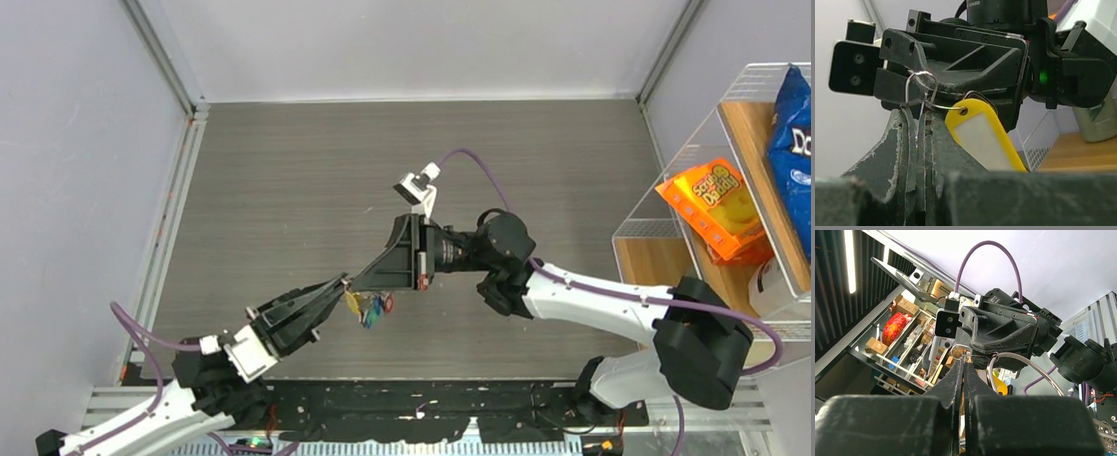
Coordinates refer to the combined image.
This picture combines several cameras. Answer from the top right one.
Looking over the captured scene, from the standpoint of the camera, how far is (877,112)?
1011 mm

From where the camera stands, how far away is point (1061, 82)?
29.7cm

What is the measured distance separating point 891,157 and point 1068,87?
0.768 ft

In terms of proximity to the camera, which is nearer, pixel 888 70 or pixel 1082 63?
pixel 888 70

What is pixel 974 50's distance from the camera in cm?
20.5

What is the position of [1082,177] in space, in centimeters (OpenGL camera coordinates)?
(1.2, -0.6, -3.7)

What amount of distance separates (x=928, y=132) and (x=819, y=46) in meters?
0.869

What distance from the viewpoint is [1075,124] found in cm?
87.9

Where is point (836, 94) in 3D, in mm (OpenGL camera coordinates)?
(-346, 49, -903)

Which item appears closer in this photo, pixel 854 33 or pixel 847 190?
pixel 847 190

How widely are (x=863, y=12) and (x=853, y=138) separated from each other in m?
0.389

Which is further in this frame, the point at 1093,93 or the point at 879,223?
the point at 1093,93

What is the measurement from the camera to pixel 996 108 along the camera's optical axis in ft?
0.608

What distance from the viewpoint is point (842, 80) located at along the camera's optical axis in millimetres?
266

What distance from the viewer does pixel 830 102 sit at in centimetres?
88.4

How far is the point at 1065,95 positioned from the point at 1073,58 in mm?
32

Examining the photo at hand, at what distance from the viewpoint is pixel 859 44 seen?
26.6cm
